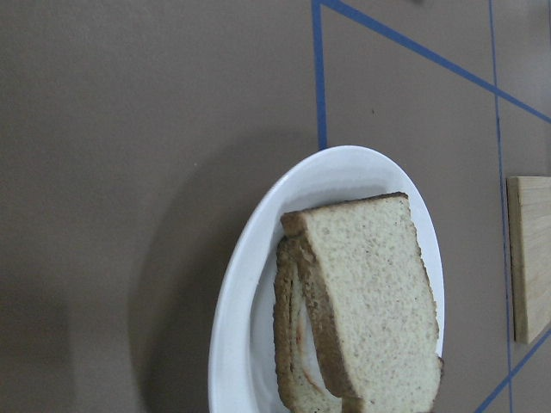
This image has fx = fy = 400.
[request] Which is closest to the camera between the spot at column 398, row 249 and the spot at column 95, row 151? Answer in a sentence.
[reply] The spot at column 95, row 151 is in front.
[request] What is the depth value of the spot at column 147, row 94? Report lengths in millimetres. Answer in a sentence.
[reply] It's about 189 millimeters away.
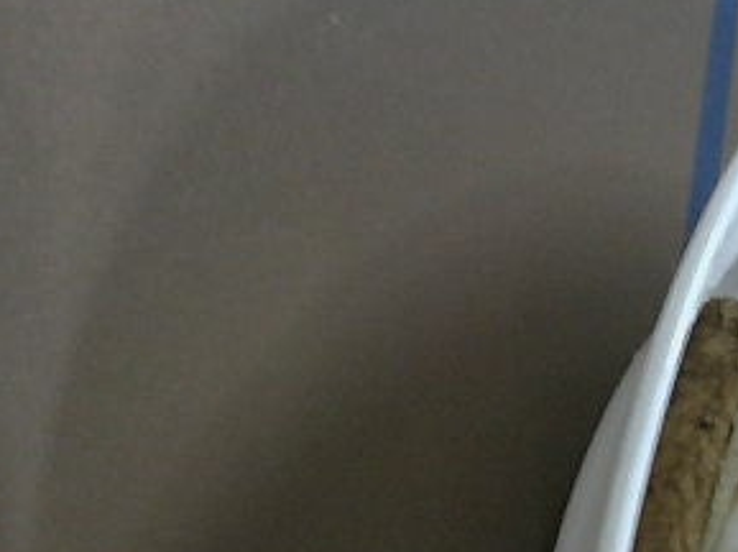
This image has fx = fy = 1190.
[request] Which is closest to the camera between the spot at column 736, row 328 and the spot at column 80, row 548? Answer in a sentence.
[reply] The spot at column 80, row 548 is in front.
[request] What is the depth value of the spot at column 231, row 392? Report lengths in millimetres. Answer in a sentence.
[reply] It's about 166 millimeters away.
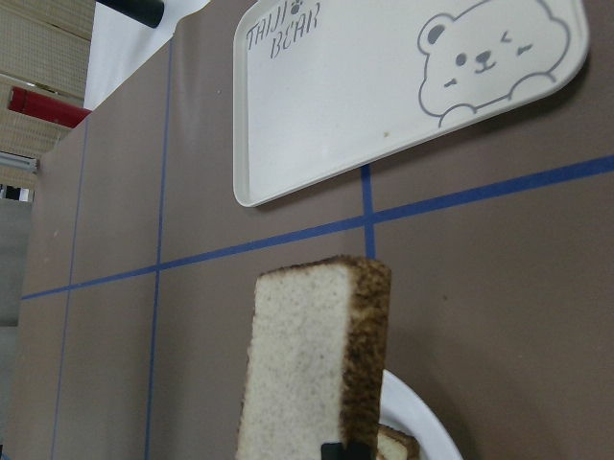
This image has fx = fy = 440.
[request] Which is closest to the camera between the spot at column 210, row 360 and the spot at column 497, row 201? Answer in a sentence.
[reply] The spot at column 497, row 201 is in front.
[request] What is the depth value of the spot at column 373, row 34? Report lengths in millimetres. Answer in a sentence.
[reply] It's about 425 millimeters away.
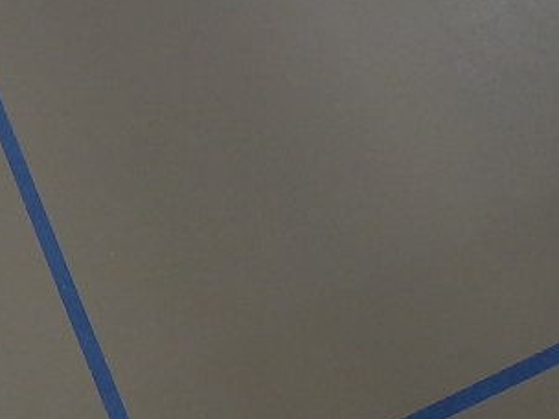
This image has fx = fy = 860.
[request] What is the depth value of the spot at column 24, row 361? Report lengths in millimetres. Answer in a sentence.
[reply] It's about 477 millimeters away.
